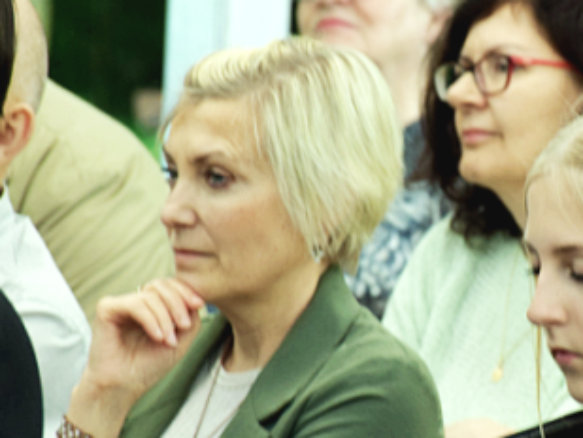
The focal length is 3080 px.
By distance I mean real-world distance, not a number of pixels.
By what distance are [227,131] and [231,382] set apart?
43 cm

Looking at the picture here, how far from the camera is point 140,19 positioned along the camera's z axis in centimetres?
1568

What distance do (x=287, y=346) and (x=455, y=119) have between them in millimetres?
1630

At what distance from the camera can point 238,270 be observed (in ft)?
17.1

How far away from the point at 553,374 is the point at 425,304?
26.8 inches

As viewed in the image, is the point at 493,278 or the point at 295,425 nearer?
the point at 295,425

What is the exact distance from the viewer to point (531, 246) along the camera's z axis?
4.30 m

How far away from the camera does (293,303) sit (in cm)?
530

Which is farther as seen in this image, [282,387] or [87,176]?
[87,176]

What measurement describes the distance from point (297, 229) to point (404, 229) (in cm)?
221

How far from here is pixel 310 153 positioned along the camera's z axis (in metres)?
5.33

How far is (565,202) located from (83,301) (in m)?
2.74

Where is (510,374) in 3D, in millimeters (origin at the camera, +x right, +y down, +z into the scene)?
(430, 306, 6047)

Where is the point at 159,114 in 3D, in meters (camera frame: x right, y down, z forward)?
(-0.52, -0.41, 12.14)

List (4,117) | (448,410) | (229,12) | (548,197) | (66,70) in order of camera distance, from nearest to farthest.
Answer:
(548,197) < (4,117) < (448,410) < (229,12) < (66,70)

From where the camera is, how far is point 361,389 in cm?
478

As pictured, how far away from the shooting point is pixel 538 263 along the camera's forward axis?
4.28m

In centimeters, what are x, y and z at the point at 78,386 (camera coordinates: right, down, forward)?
(-36, 28, 526)

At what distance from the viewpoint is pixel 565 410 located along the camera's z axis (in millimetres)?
5729

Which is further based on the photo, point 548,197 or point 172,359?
point 172,359

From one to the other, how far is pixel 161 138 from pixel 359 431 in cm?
116

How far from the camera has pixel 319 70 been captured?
5433 millimetres

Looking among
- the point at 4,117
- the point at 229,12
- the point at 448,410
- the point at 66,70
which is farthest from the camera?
the point at 66,70
